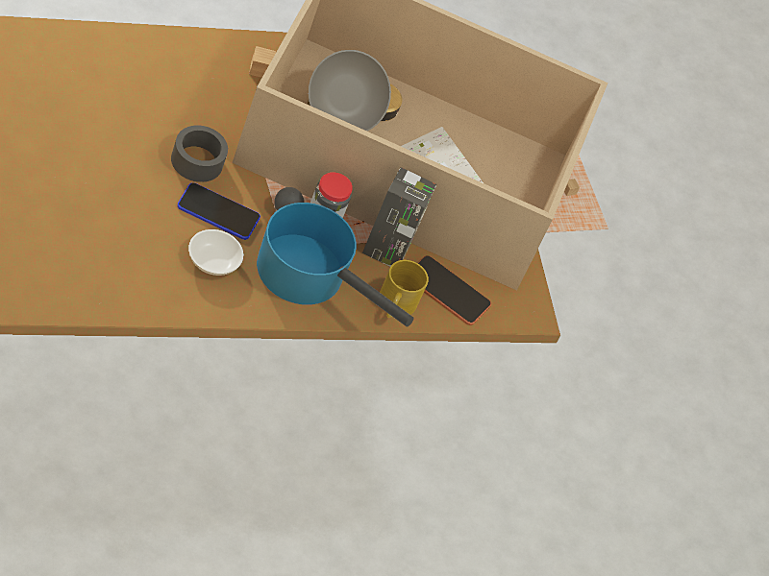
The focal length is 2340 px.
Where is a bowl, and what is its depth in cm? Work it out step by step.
Location: (215, 252)
Endpoints: (189, 252), (242, 252)
Size in the image = 242 - 189 = 53 px
Actual size ≈ 9.8 cm
Distance = focal length × actual size / size in the image = 2340 × 9.8 / 53 = 432.7 cm
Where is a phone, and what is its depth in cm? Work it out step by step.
Location: (454, 292)
Endpoints: (427, 274), (482, 315)
Size in the image = √((482 - 427)² + (315 - 274)²) = 69 px
Actual size ≈ 13.1 cm
Distance = focal length × actual size / size in the image = 2340 × 13.1 / 69 = 444.3 cm
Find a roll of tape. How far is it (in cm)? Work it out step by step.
Location: (203, 141)
Endpoints: (190, 180), (208, 127)
Size in the image = √((208 - 190)² + (180 - 127)²) = 56 px
Actual size ≈ 11.1 cm
Distance = focal length × actual size / size in the image = 2340 × 11.1 / 56 = 463.8 cm
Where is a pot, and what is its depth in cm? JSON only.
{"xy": [313, 258], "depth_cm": 441.2}
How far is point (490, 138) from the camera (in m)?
4.725
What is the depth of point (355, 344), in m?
5.496
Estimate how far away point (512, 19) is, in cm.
630.9
